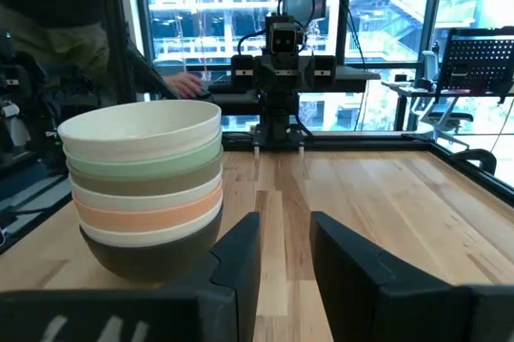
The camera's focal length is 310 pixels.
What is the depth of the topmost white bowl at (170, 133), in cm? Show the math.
Real span: about 13.0 cm
Edges: (61, 138), (219, 124)
Span in pixels = sqrt((219 - 61)^2 + (138 - 124)^2) = 159 px
Distance from the camera = focal length * real span / span in pixels = 310 * 13.0 / 159 = 25.3 cm
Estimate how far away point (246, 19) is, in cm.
356.3
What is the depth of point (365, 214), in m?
0.477
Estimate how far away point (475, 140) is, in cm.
342.3
